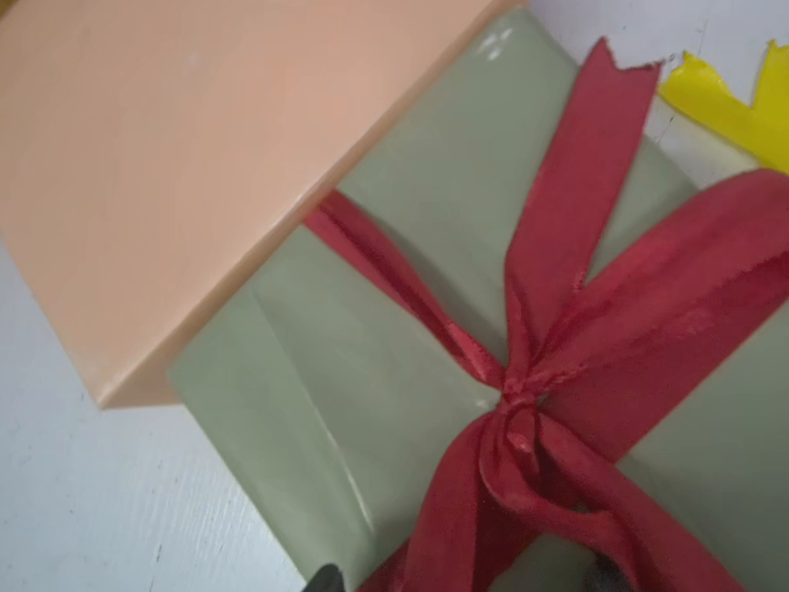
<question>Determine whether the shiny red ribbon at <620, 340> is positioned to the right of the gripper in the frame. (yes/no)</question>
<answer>yes</answer>
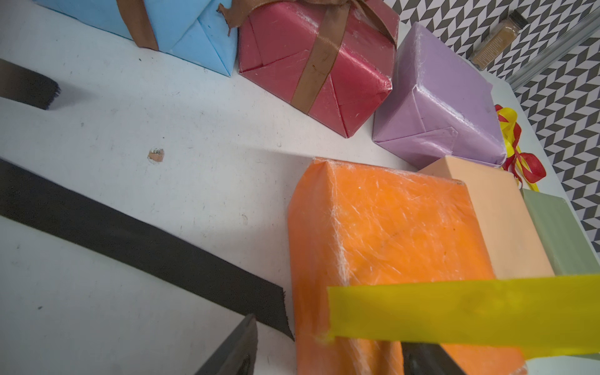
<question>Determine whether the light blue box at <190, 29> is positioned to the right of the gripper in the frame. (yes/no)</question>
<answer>no</answer>
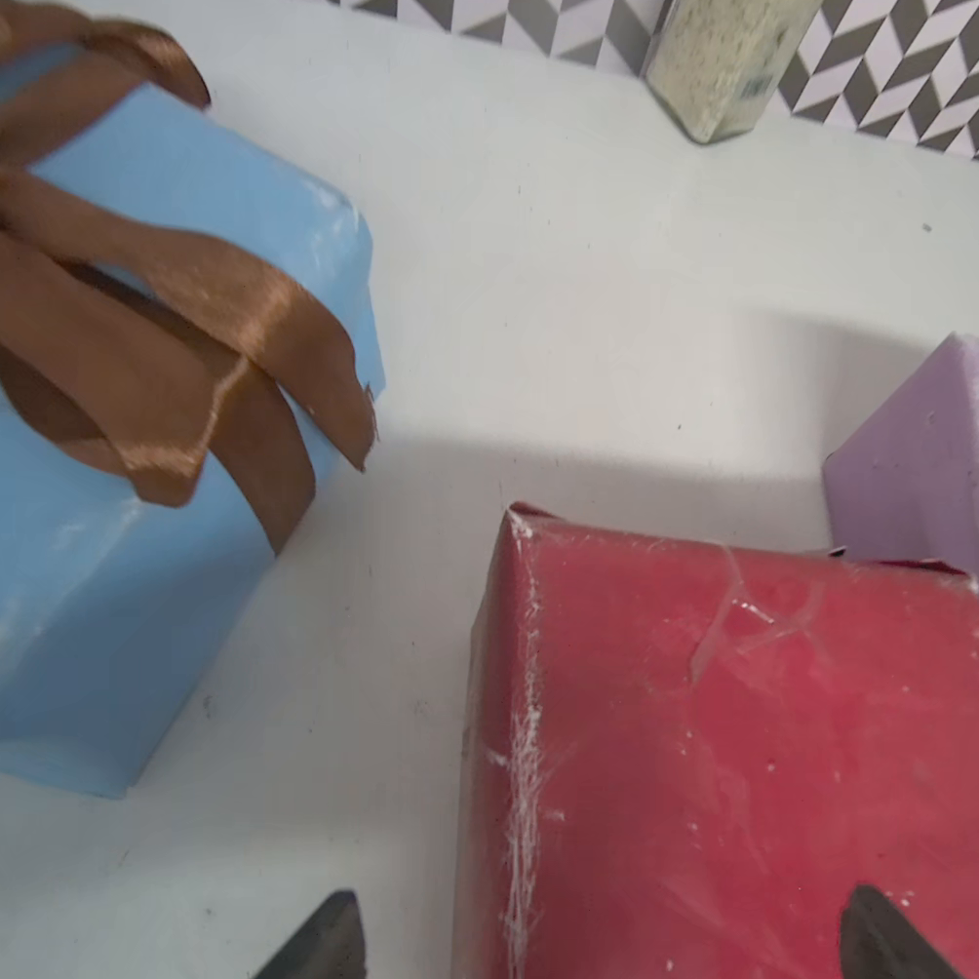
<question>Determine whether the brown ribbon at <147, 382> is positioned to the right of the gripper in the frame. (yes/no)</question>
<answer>no</answer>
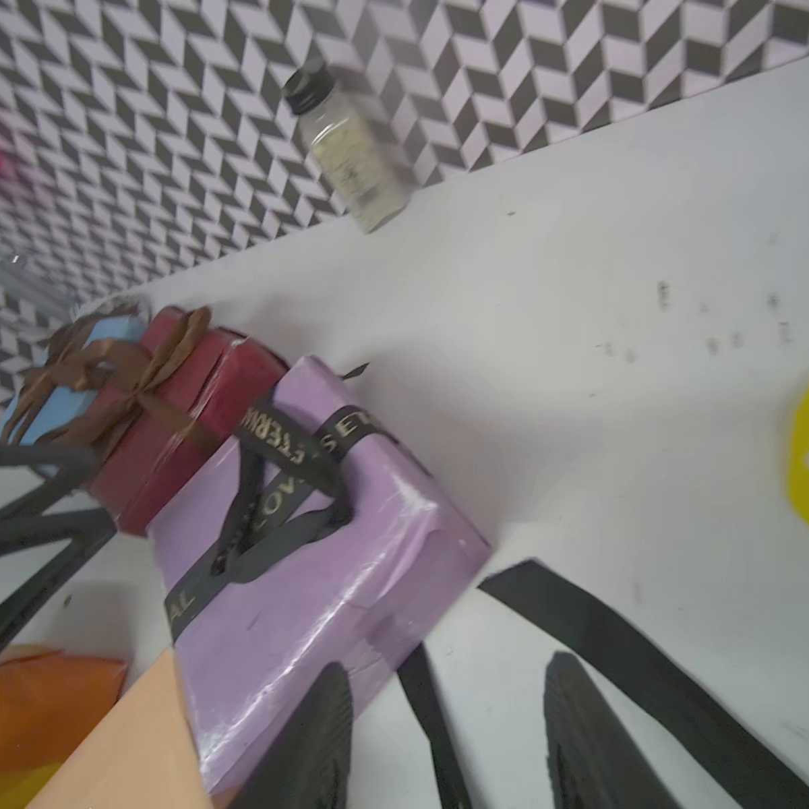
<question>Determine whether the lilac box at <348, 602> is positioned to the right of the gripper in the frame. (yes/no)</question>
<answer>no</answer>
